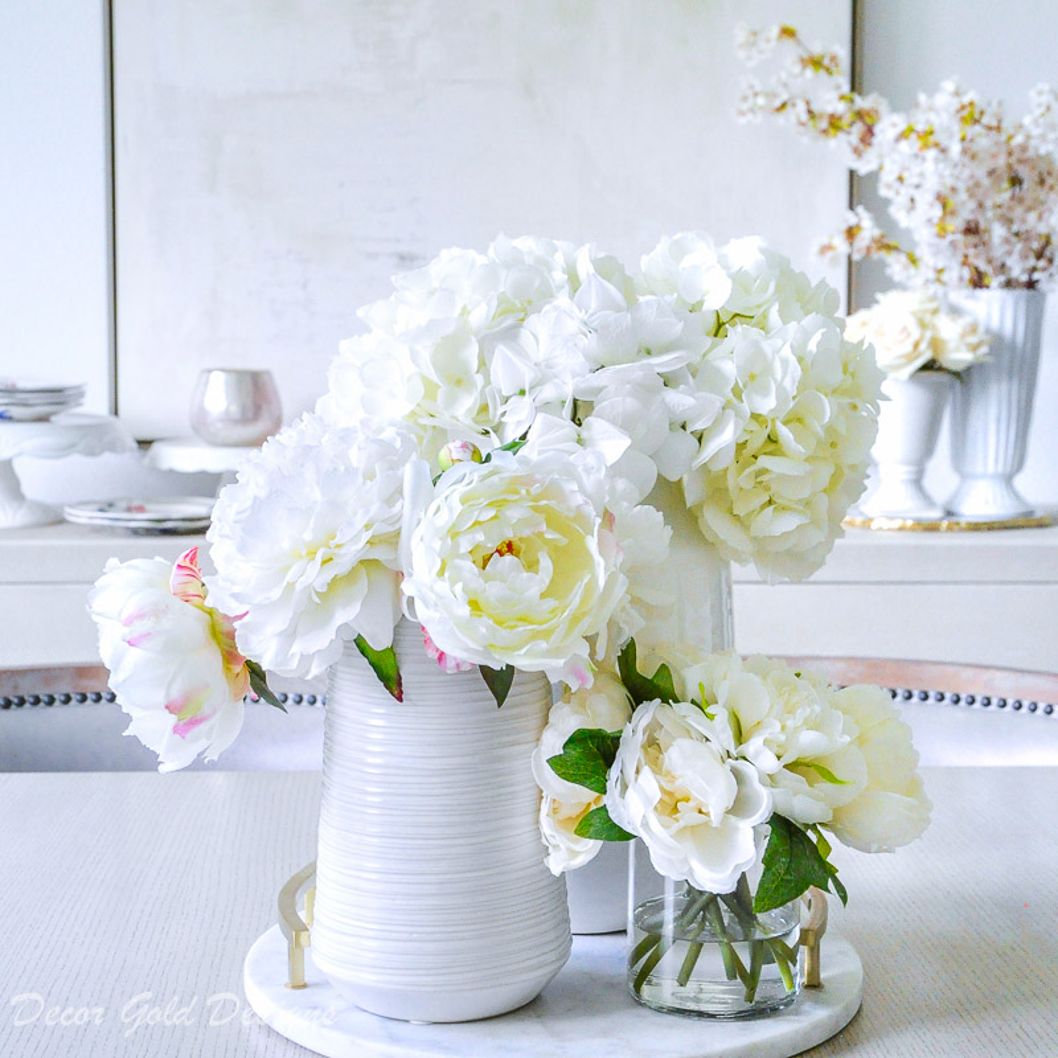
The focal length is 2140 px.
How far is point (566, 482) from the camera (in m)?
1.209
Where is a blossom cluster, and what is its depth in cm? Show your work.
Pixel: (728, 766)
Endpoints: (534, 771), (915, 763)
Span in pixels = √((915 - 534)² + (771 - 763)²) = 381 px
True span ≈ 22.8 cm
Distance from the camera = focal length × true span / span in pixels = 2140 × 22.8 / 381 = 128.1 cm
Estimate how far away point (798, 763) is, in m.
1.282
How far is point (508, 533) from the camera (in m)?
1.204
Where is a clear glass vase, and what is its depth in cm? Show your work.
Pixel: (712, 952)
Endpoints: (628, 939), (798, 966)
Span in pixels = √((798 - 628)² + (966 - 939)²) = 172 px
True span ≈ 10.8 cm
Distance from the camera = focal length × true span / span in pixels = 2140 × 10.8 / 172 = 134.4 cm
